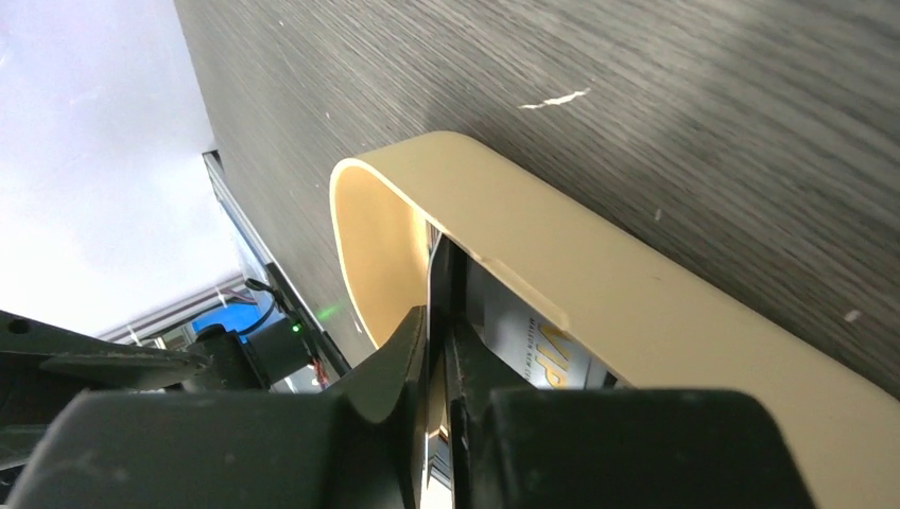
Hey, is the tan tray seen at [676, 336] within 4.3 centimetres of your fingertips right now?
no
